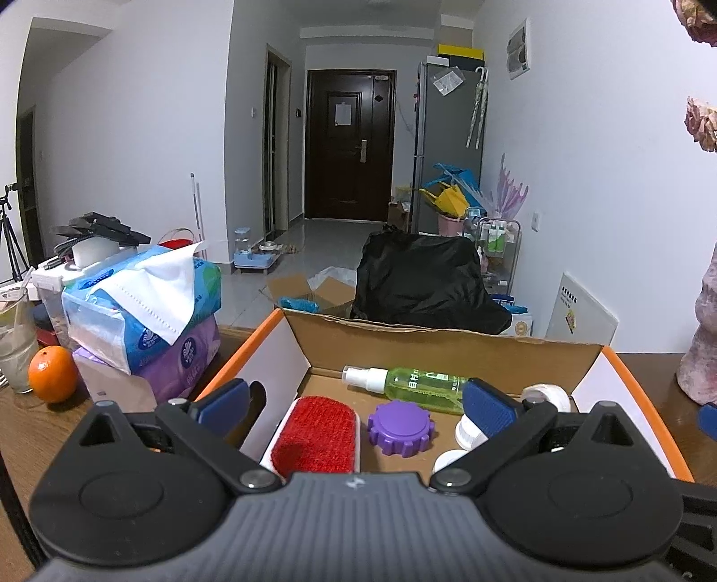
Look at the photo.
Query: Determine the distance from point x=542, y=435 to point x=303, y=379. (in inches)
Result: Roughly 10.8 inches in a straight line.
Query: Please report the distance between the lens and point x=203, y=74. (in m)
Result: I'd estimate 1.933 metres.
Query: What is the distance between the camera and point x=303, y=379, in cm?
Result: Its depth is about 32.5 centimetres.
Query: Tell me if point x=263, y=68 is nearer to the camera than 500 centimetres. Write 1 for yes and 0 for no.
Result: 1
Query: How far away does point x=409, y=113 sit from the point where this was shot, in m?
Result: Maybe 3.848 metres.
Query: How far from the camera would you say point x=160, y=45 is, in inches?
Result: 70.7 inches or so.
